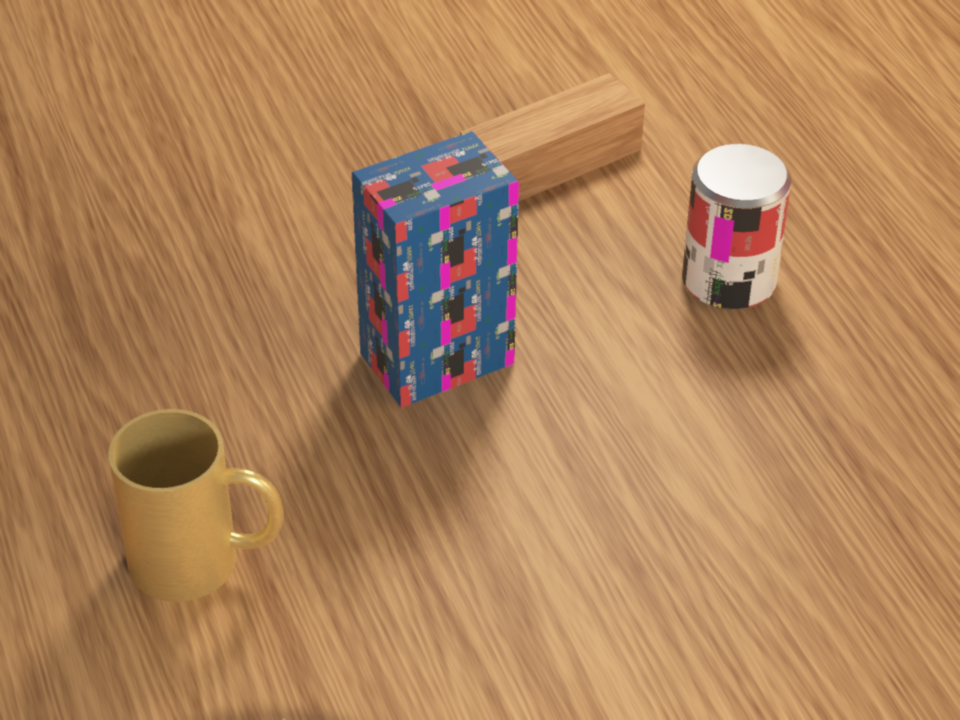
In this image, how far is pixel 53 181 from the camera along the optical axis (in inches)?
65.44

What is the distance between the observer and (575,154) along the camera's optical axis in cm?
165.2

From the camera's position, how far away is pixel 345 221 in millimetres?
1628

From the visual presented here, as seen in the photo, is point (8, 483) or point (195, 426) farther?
point (8, 483)

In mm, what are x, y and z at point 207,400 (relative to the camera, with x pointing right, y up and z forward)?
(-200, -30, 1480)

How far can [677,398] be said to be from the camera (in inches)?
58.44

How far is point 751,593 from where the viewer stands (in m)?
1.352

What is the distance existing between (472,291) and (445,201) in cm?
8.8

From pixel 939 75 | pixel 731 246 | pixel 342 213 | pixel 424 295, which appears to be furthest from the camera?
pixel 939 75

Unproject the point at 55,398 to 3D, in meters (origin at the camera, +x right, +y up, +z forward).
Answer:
(-0.312, -0.028, 1.481)

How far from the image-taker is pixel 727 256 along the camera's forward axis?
59.54 inches

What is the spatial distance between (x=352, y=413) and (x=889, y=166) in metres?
0.524

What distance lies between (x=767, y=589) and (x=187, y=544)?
38.7 centimetres

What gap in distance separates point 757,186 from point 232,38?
558mm

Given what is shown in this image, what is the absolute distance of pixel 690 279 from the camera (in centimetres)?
155.3

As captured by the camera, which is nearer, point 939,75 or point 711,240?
point 711,240

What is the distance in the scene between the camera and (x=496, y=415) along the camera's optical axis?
1.471m
